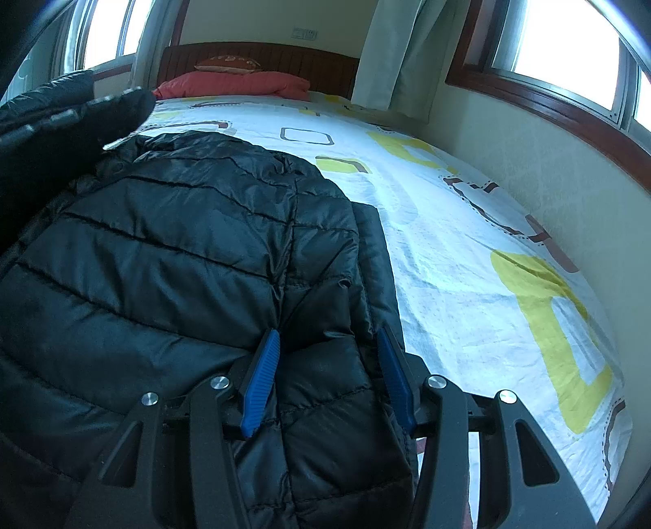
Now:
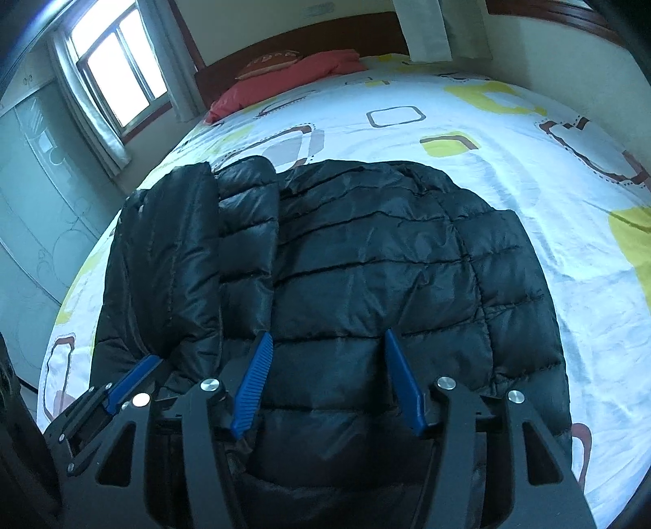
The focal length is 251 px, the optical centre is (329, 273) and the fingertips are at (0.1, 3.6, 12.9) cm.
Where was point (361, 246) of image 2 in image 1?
[198, 174]
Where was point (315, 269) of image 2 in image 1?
[149, 178]
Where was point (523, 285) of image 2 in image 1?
[340, 262]
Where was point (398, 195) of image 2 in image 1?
[256, 158]
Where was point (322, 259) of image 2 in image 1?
[159, 175]
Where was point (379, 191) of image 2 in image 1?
[242, 152]
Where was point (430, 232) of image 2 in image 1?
[267, 192]
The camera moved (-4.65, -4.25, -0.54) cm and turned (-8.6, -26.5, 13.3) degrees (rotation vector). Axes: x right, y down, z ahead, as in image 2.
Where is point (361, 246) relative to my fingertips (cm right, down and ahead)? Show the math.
Same point in image 1: (198, 174)
Lens distortion: too large to triangulate
Depth by eye ≈ 13.9 cm
Right of the camera = (x − centre x) × depth ÷ focal length = (361 − 329) × 13.9 ÷ 251 = 1.8 cm
Down from the camera = (y − centre y) × depth ÷ focal length = (246 − 273) × 13.9 ÷ 251 = -1.5 cm
Offset = (right, down, depth) − fingertips = (1.8, -1.5, 13.9) − (0.1, 3.6, 12.9) = (1.7, -5.1, 1.0) cm
Is that point where the fingertips would close? no
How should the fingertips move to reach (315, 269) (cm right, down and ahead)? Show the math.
Same point in image 1: (149, 178)
Lens distortion: significant, but it mostly cancels in the depth
Corrected for the turn = (149, 178) rotated by (8.6, 26.5, -13.3) degrees = (266, 182)
Parallax in y = 182 − 269 = -87 px
Pixels from centre = 182 − 273 = -91 px
Depth = (focal length × move down − pixels from centre × move ahead) ÷ parallax = (251 × (-4.25) − (-91) × (-0.54)) ÷ (-87) = (-1066.75 − 49.14) ÷ (-87) = -1115.89 ÷ (-87) = 12.8 cm
Right of the camera = (x − centre x) × depth ÷ focal length = (315 − 329) × 12.8 ÷ 251 = -0.7 cm
Down from the camera = (y − centre y) × depth ÷ focal length = (269 − 273) × 12.8 ÷ 251 = -0.2 cm
Offset = (right, down, depth) − fingertips = (-0.7, -0.2, 12.8) − (0.1, 3.6, 12.9) = (-0.8, -3.8, -0.1) cm
Is that point where the fingertips would close? no
